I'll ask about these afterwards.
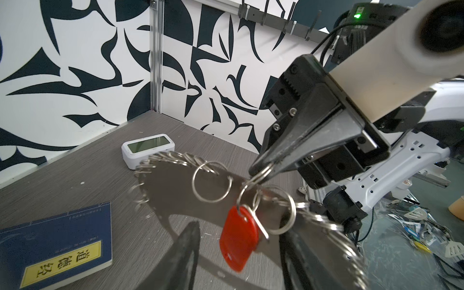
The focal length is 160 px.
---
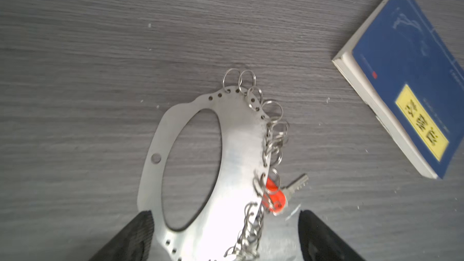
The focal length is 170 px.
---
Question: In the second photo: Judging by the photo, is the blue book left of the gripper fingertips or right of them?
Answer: Right.

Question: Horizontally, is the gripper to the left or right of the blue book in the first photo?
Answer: Right.

